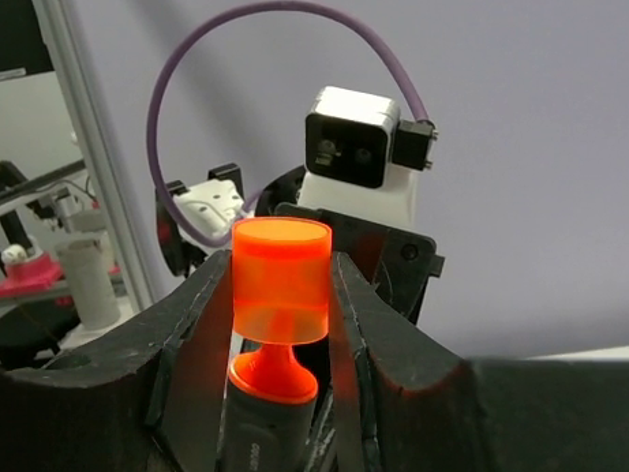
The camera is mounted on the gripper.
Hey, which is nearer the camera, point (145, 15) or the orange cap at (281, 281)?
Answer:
The orange cap at (281, 281).
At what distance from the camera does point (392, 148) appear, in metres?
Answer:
0.257 m.
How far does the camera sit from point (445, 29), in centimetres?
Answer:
67.8 cm.
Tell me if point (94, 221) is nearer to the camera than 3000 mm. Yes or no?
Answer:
Yes.
